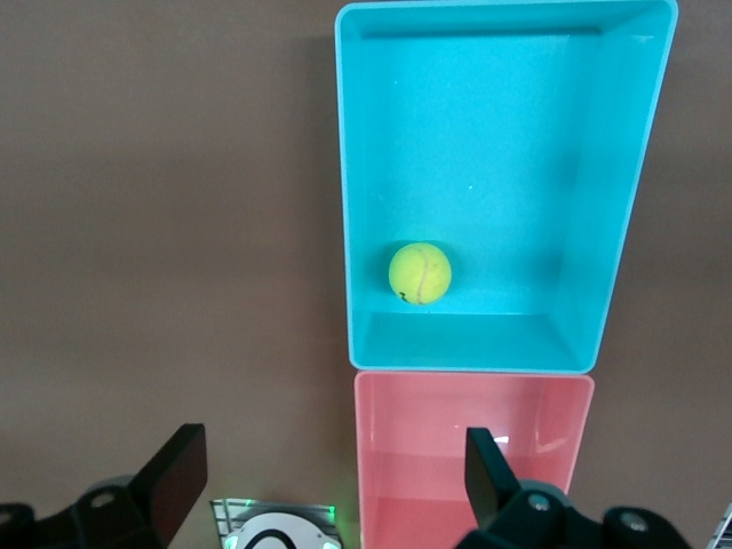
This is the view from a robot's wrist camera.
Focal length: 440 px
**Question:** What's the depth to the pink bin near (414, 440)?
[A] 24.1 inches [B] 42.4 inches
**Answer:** A

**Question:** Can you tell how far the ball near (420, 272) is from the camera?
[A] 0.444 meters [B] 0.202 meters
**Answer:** A

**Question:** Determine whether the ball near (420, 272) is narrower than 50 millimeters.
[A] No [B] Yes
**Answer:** A

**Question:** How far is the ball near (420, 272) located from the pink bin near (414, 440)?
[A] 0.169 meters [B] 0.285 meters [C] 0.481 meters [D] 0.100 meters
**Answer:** B

